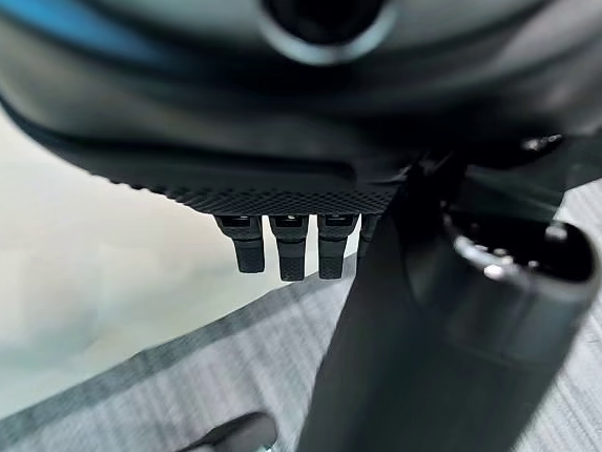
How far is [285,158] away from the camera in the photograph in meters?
0.067

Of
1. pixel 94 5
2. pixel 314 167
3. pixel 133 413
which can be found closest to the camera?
pixel 94 5

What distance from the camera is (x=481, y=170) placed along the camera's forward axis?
0.057m

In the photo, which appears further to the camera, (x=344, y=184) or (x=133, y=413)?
(x=133, y=413)

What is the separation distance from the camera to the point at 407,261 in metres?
0.064

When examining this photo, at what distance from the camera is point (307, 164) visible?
0.069 m

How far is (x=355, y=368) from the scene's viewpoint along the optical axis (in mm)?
75

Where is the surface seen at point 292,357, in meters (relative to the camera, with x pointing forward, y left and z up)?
(0.594, 0.016, -0.252)

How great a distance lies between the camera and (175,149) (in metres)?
0.068

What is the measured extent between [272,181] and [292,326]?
57.1 centimetres

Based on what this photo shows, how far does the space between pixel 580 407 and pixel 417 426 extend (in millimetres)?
877

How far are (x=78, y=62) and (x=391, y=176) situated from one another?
0.060 m

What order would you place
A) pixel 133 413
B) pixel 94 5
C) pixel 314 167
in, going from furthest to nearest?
pixel 133 413 > pixel 314 167 > pixel 94 5

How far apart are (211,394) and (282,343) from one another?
15.1 centimetres

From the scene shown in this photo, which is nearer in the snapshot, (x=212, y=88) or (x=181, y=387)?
(x=212, y=88)

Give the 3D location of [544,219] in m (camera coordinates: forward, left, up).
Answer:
(0.061, -0.048, 0.001)

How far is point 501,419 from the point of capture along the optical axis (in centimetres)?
6.1

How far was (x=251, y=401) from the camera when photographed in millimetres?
570

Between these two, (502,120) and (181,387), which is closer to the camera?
(502,120)

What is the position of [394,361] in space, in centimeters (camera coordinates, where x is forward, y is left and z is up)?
(6.6, -2.0, -2.9)

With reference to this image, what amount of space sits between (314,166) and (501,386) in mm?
57

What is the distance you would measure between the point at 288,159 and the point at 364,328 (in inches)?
1.67

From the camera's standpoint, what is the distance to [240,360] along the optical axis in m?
0.580
